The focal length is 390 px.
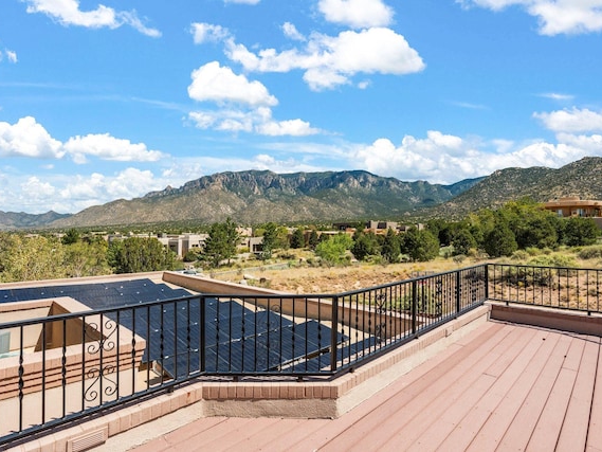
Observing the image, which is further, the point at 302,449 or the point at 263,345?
the point at 263,345

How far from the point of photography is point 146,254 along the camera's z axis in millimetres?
41157

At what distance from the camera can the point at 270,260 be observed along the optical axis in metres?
58.2

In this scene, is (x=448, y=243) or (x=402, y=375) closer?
(x=402, y=375)

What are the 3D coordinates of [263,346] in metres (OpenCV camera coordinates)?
(-0.54, 1.76, 5.70)

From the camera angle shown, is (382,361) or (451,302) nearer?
(382,361)

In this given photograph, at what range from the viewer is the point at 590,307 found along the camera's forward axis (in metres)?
11.2

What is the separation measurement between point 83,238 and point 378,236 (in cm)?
4932

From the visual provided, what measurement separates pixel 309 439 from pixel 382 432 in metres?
0.66

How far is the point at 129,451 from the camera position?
3.11 meters

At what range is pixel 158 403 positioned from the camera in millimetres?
3306

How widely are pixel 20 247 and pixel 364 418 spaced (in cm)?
4187

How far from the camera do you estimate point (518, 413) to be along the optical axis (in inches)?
151

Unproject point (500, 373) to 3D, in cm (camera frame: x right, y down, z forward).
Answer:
(248, 183, 493)

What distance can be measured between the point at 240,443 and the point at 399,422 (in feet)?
4.84

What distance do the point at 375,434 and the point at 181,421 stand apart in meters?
1.72

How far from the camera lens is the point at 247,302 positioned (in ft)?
34.8

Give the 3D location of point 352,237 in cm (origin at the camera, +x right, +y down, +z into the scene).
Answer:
(883, 203, 6716)

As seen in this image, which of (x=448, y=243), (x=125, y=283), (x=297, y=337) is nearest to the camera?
(x=297, y=337)

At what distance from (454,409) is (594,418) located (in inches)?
48.7

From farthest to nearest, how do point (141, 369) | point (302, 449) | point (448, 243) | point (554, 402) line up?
point (448, 243) > point (141, 369) > point (554, 402) > point (302, 449)

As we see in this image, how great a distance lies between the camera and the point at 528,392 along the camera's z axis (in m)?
4.35

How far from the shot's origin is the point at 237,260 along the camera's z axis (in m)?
64.5
